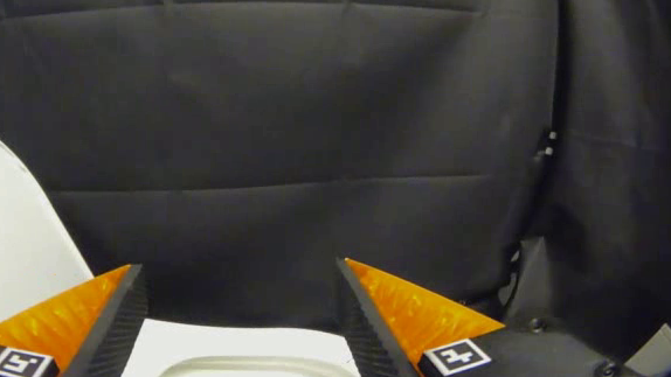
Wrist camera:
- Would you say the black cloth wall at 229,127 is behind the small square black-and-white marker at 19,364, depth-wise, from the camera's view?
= Yes.
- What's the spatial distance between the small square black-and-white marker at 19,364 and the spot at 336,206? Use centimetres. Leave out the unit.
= 74.9
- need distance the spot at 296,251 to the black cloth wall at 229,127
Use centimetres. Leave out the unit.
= 34.2
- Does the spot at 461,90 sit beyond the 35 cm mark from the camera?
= Yes.
